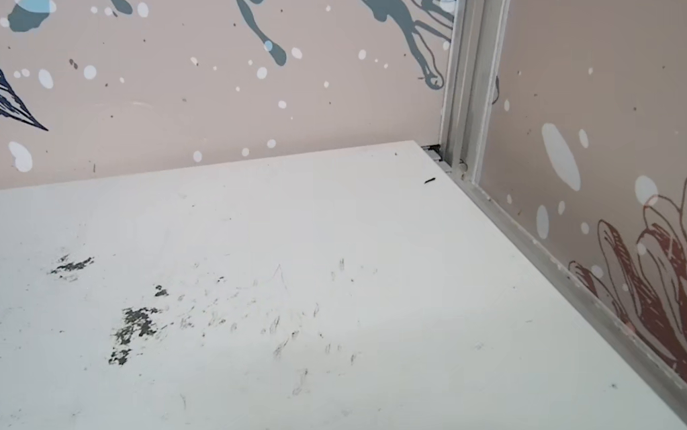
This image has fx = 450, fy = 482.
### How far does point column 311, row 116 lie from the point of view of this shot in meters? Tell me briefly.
It's roughly 0.498 metres from the lens.

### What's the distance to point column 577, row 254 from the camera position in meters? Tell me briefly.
Maybe 0.389 metres.

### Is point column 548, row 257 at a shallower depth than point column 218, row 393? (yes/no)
No

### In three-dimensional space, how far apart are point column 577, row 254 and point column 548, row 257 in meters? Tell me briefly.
Close to 0.033 metres.

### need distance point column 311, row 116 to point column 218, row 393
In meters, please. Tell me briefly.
I get 0.322 metres.

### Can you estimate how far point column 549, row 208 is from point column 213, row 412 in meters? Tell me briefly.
~0.332 metres

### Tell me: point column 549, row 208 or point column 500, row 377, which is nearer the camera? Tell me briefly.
That's point column 500, row 377.

